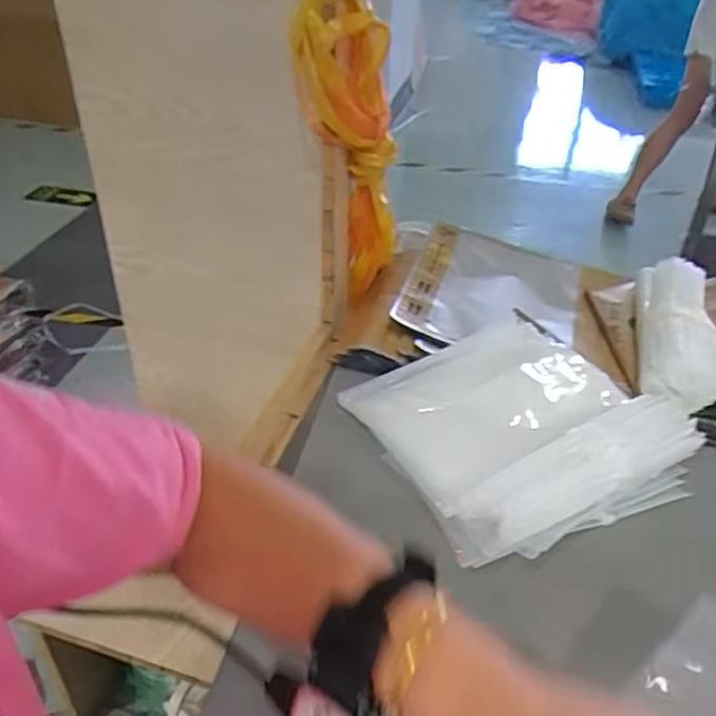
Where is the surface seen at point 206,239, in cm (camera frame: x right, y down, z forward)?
(-19.2, -15.1, 85.9)

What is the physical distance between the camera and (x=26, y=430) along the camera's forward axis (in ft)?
0.923

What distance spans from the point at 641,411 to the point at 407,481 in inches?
9.14

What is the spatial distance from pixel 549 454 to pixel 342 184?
356 millimetres

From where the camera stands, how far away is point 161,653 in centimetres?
81.9

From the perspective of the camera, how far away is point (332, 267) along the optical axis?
2.467ft

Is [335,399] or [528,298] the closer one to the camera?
[335,399]

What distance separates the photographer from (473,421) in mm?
653

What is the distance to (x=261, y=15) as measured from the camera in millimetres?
574

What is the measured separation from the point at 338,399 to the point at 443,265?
0.904 ft

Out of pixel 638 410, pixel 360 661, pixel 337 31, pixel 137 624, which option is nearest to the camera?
pixel 360 661

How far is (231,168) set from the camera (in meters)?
0.770

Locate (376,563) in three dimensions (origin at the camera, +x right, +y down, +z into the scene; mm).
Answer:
(10, 107, 348)

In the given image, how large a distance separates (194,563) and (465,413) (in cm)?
35.6

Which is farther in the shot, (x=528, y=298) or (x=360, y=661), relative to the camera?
(x=528, y=298)

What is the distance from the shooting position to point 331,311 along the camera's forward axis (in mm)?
769

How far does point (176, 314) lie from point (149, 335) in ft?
0.178

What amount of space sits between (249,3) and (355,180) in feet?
0.665

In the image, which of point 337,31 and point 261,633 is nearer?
point 261,633

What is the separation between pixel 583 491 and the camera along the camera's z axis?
1.828 feet

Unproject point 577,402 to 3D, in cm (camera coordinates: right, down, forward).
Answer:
(22.4, 4.6, 67.6)

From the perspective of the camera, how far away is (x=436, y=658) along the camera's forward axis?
31.8 centimetres

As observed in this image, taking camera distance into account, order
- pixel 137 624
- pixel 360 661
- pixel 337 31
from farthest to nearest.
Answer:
pixel 137 624 > pixel 337 31 > pixel 360 661
